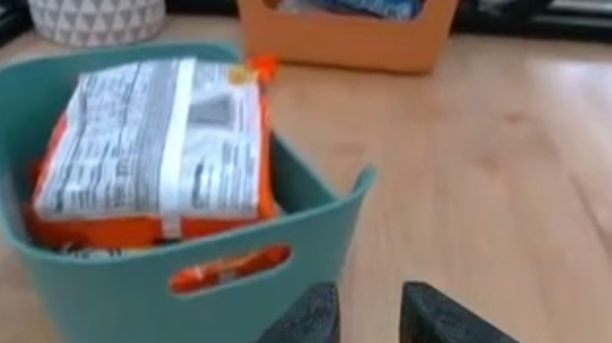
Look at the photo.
Could you check which is nearer to the camera, the spot at x=340, y=202 or the spot at x=383, y=202?
=> spot at x=340, y=202
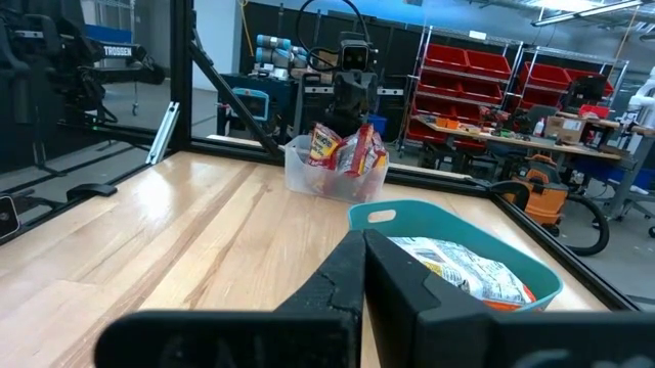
Could you check which is nearer to the camera, the spot at x=588, y=174 or the spot at x=154, y=32?
=> spot at x=588, y=174
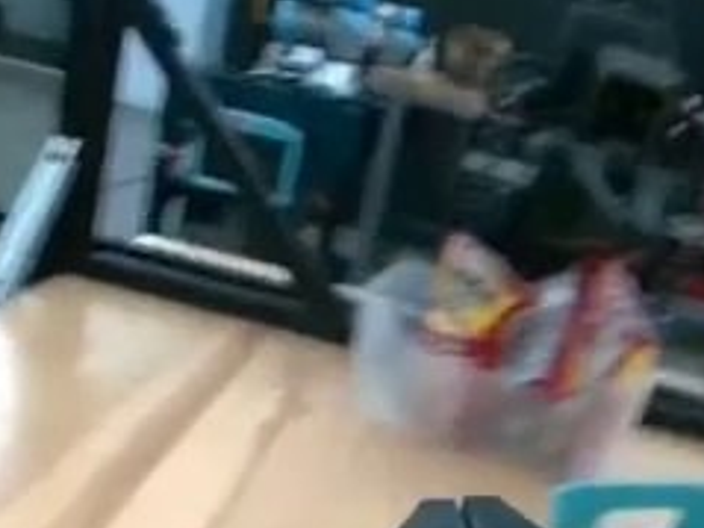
Could you check which is nearer to the camera, the spot at x=307, y=190 or the spot at x=593, y=396?
=> spot at x=593, y=396
